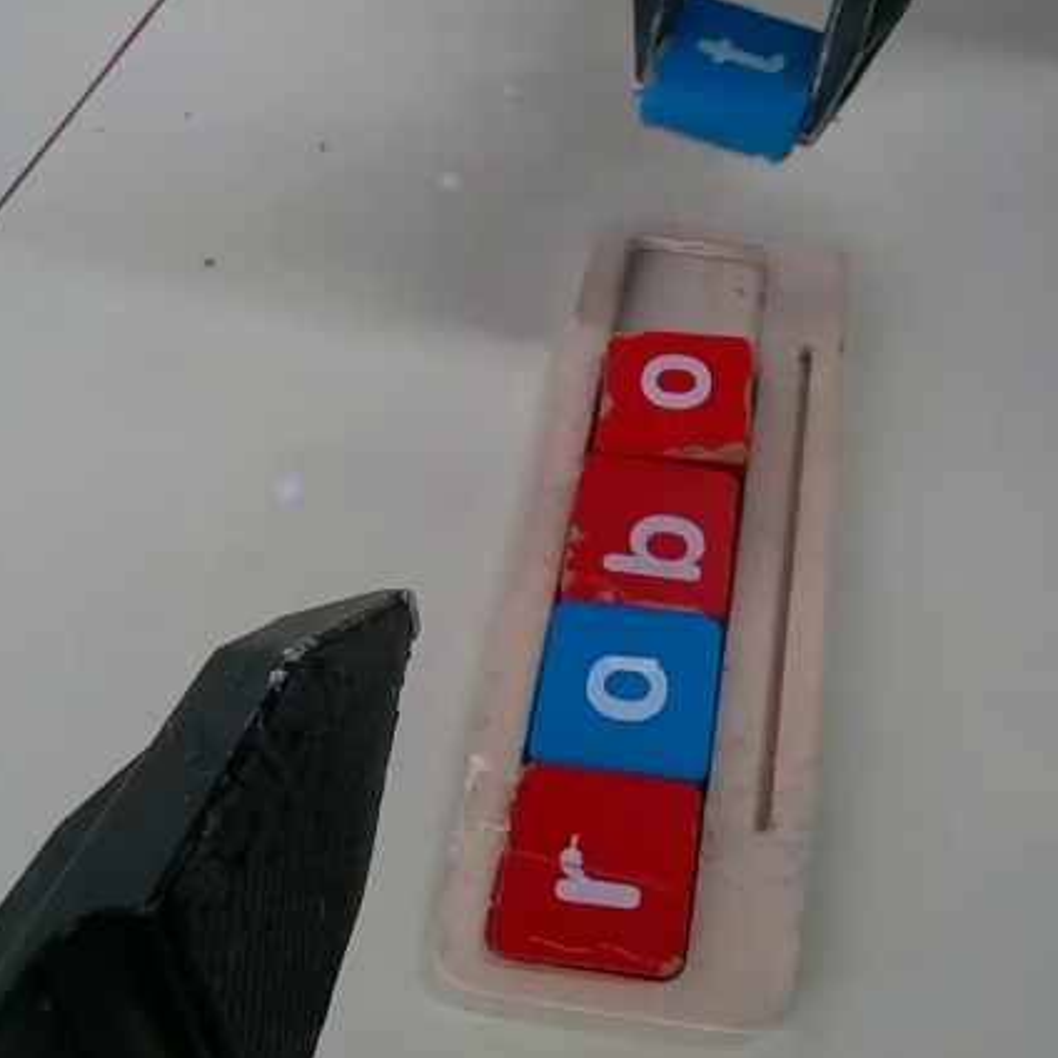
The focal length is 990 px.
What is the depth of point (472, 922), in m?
0.156
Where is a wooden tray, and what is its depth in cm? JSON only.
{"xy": [802, 774], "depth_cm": 17.1}
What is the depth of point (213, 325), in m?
0.219
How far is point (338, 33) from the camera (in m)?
0.264
